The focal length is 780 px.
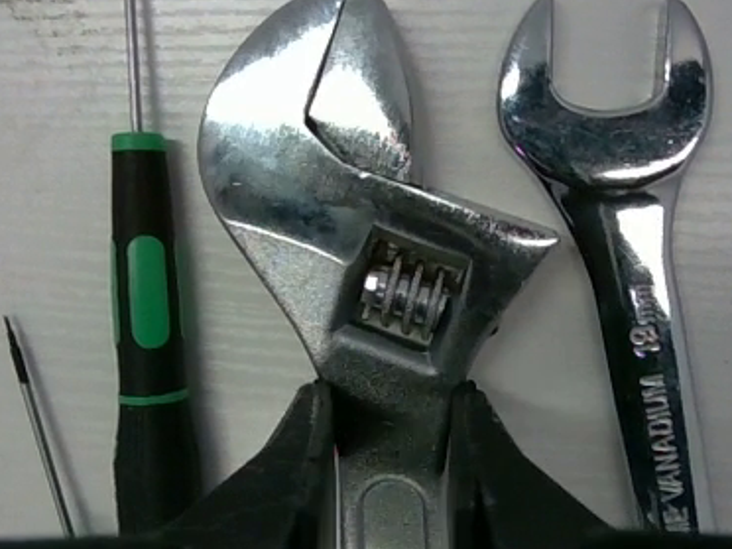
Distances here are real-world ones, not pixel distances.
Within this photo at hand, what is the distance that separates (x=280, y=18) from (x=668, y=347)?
3.60 inches

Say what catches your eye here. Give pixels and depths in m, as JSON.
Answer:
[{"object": "silver adjustable wrench", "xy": [363, 183], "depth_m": 0.134}, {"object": "open-end wrench", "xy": [642, 321], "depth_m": 0.140}, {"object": "green-black screwdriver", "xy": [148, 302], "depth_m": 0.144}]

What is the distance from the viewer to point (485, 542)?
7.7 centimetres

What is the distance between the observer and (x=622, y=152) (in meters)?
0.137

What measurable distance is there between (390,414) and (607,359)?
0.041 meters

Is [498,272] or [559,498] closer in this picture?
[559,498]

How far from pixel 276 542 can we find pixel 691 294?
99mm

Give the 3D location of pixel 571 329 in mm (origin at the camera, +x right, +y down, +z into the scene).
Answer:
(39, 10, 145)

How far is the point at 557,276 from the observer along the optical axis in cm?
14.5

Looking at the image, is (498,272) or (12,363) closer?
(498,272)

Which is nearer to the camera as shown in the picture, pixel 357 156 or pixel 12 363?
pixel 357 156

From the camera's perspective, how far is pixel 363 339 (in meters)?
0.139

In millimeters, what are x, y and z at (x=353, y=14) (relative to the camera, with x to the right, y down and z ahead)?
(-2, -45, 135)

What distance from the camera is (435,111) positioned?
0.473 feet

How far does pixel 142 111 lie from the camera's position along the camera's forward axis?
0.497 feet

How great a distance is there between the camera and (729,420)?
0.144 metres

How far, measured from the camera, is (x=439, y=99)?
0.144m

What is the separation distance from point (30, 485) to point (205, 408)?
1.67 inches
